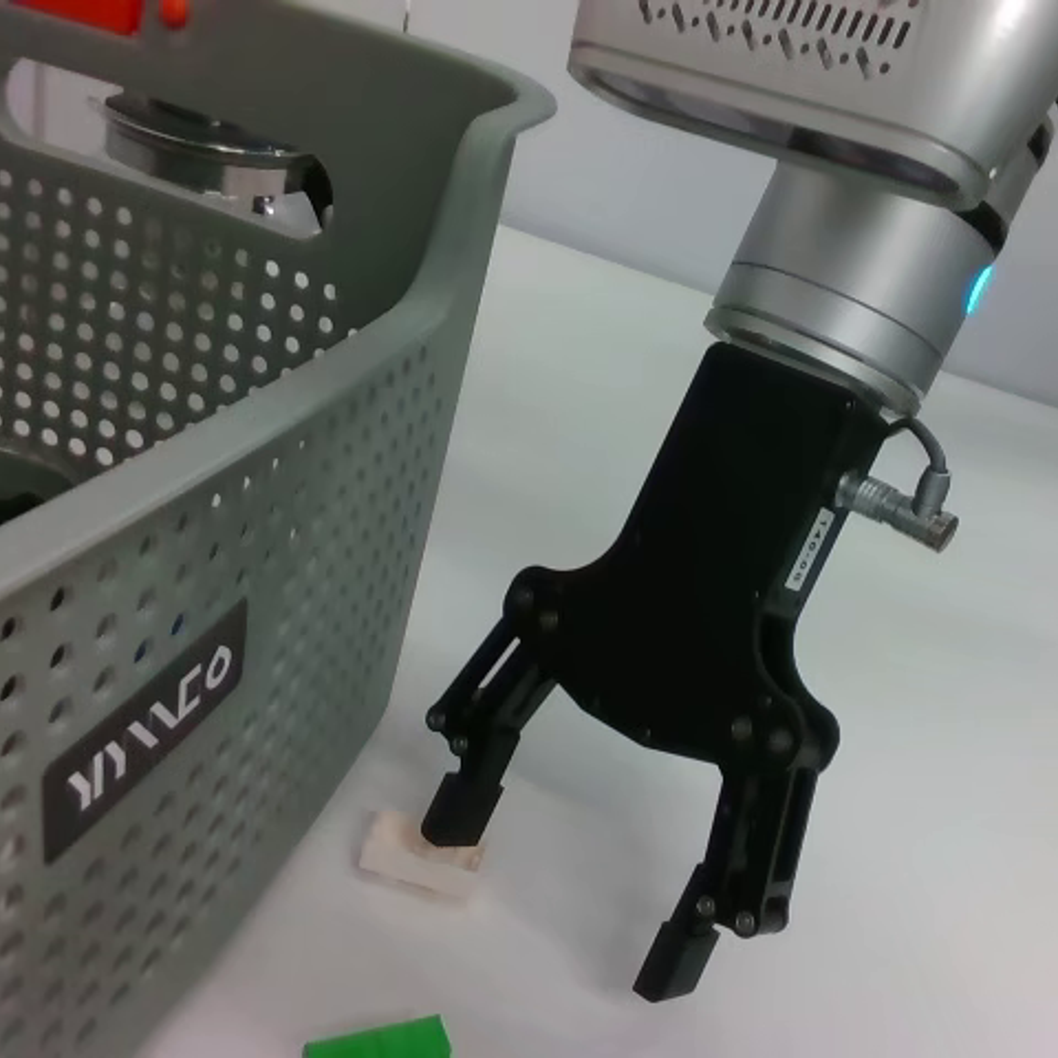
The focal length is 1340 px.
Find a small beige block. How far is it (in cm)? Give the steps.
Location: (408, 854)
Opposite edges: (364, 836), (477, 875)
Span in the image = √((477 - 364)² + (875 - 836)²) = 120 px
Actual span ≈ 3.1 cm
Distance = focal length · actual span / span in the image = 1340 · 3.1 / 120 = 34.6 cm
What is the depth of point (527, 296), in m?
0.779
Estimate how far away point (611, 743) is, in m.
0.429
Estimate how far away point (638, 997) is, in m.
0.341
